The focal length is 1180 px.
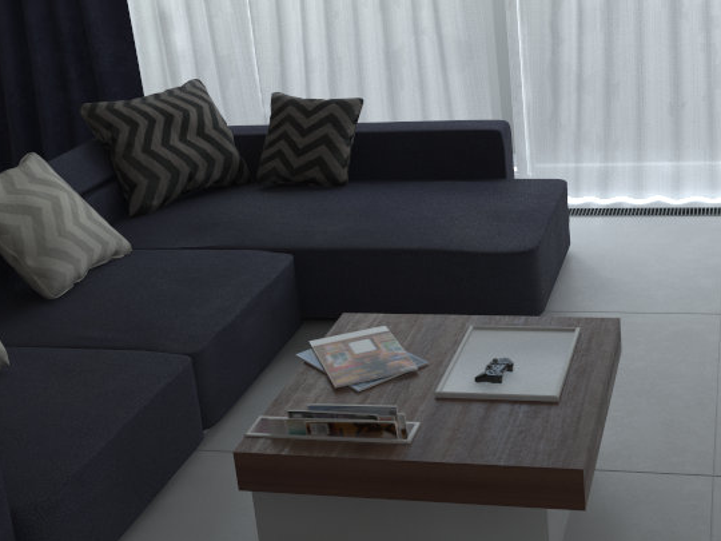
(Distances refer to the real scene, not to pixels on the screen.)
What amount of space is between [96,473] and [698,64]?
320 cm

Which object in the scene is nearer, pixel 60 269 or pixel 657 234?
pixel 60 269

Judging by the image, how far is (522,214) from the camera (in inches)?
167

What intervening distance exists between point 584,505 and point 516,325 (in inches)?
31.2

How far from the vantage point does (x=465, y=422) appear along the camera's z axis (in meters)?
2.75

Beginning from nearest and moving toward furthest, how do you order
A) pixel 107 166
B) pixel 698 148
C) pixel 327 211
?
pixel 327 211 < pixel 107 166 < pixel 698 148

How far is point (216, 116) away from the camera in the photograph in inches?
194

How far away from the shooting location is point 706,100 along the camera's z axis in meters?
4.95

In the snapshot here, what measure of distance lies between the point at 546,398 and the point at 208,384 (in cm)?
114

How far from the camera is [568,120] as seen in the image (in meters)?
5.20

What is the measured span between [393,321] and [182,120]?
1.82 meters

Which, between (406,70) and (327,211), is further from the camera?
(406,70)

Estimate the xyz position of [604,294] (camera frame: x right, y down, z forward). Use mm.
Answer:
(885, 87, 4252)

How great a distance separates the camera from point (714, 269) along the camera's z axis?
4360 millimetres

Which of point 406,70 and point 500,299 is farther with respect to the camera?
point 406,70

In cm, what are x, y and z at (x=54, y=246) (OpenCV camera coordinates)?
(-99, -8, 390)

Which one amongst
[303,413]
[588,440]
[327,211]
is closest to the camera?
[588,440]

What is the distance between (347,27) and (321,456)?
312 centimetres

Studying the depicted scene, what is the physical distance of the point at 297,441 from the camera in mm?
2762

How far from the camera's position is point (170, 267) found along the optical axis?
4.05 meters

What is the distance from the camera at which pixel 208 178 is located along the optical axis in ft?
15.8

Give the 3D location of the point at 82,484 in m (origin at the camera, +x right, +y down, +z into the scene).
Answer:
(-0.65, 0.50, 2.87)

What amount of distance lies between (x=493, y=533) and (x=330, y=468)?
1.31ft
